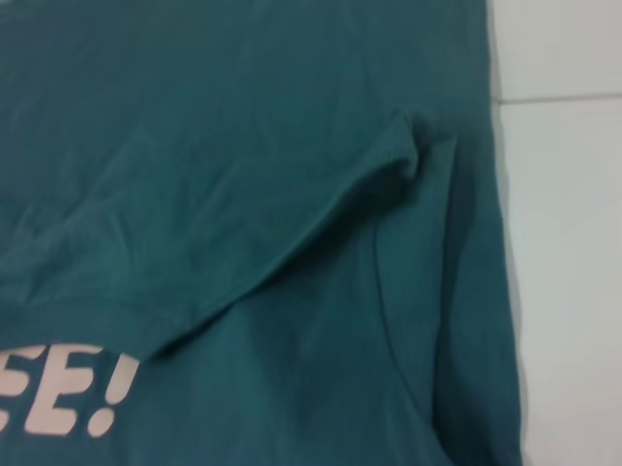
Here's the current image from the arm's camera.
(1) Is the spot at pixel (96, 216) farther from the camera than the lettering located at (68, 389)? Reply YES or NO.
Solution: YES.
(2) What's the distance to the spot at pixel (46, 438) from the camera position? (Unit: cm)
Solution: ~27.8 centimeters.
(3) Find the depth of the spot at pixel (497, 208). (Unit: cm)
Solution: ~27.7 centimeters.
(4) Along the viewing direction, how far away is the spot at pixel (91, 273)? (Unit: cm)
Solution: ~33.0 centimeters.
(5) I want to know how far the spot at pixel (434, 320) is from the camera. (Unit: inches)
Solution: ~9.9 inches.
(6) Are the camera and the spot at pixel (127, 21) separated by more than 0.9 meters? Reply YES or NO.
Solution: NO.
